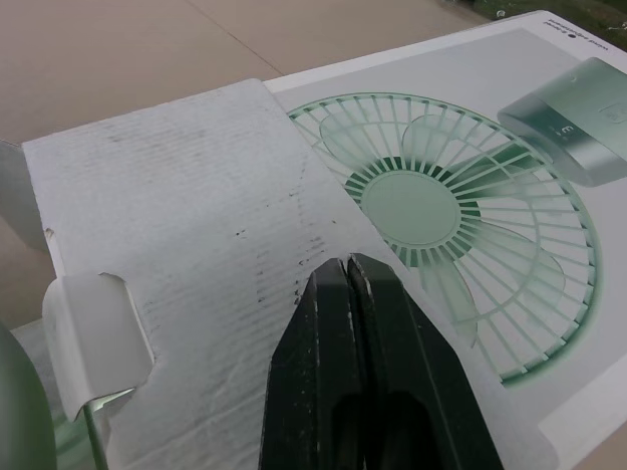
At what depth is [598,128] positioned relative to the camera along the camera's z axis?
0.151 meters

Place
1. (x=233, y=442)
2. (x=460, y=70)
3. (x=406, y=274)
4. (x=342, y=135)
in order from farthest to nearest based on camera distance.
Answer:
(x=460, y=70), (x=342, y=135), (x=406, y=274), (x=233, y=442)

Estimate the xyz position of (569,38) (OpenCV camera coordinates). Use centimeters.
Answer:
(13.0, -10.0, 19.4)

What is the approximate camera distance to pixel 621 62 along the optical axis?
183mm

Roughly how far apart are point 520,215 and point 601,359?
1.78 inches

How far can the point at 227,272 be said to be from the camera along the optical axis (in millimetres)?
105

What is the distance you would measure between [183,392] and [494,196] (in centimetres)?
10.6

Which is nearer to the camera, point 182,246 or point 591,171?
point 182,246

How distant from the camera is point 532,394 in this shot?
0.091m

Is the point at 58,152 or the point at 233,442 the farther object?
the point at 58,152

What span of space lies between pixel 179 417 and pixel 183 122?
0.098 meters

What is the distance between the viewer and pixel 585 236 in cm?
11.8

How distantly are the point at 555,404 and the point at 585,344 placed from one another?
0.062ft

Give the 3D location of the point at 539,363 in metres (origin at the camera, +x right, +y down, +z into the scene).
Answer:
(0.056, 0.032, 0.095)

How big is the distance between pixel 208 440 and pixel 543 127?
0.502ft

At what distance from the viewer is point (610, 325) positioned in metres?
0.102

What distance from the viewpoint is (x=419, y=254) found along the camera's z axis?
11.6 centimetres

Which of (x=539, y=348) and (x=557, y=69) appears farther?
(x=557, y=69)

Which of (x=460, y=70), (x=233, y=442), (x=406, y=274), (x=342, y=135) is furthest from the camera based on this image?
(x=460, y=70)

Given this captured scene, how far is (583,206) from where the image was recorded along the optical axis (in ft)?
0.408

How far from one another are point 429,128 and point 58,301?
4.87 inches

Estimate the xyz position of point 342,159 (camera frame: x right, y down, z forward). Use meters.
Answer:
(0.009, -0.025, 0.126)

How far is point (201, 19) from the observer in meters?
0.307
